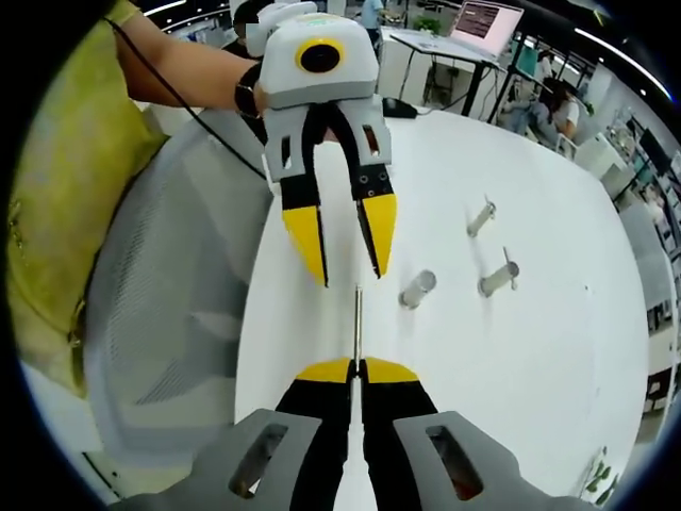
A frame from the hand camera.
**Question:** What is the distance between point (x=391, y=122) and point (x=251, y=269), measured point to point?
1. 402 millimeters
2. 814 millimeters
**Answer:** 1

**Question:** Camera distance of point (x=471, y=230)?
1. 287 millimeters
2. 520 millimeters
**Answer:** 1

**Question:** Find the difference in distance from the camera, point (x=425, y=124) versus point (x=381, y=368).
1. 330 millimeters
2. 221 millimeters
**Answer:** 1

